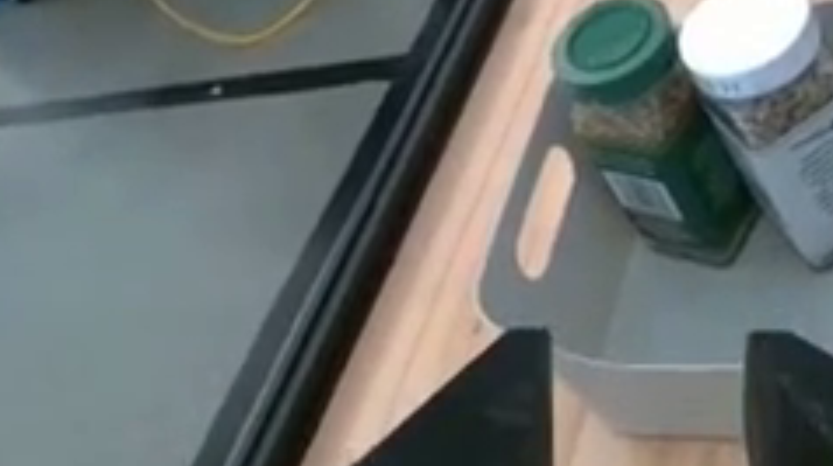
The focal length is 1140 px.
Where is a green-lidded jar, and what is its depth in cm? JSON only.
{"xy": [649, 134], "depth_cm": 39.5}
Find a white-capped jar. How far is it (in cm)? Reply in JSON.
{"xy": [771, 78], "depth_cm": 36.0}
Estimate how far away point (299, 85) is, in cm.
241.3
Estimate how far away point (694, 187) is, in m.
0.413
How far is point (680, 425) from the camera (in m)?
0.397
